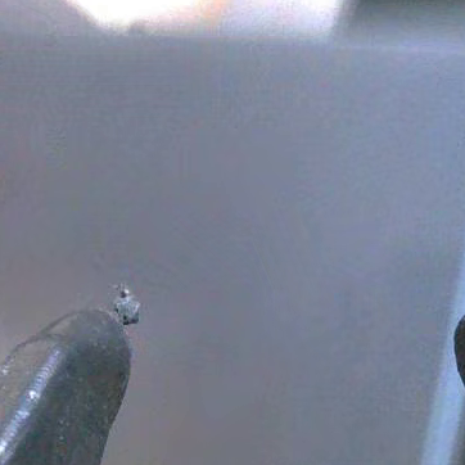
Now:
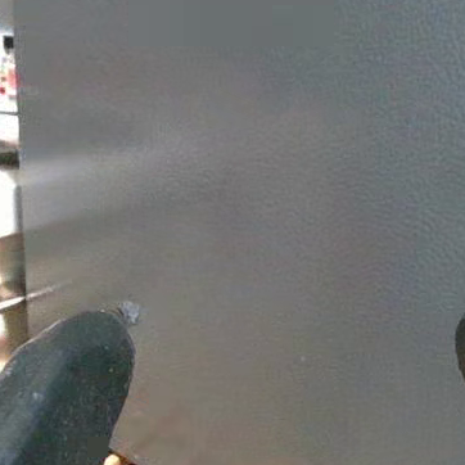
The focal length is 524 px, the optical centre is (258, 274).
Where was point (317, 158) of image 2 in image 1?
hidden
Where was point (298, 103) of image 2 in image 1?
hidden
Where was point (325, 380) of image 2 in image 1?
out of view
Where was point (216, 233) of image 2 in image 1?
out of view
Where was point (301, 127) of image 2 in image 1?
hidden
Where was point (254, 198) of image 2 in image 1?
out of view
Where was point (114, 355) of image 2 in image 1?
on the gripper
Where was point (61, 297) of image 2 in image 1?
out of view
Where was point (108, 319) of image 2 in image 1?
on the gripper
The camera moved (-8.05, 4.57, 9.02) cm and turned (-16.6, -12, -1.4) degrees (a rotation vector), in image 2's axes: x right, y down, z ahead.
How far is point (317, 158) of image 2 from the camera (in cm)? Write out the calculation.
In image 1: hidden, so can't triangulate
Estimated depth ~ 21.9 cm
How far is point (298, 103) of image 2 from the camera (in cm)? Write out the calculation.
In image 1: hidden, so can't triangulate
Estimated depth ~ 21.7 cm
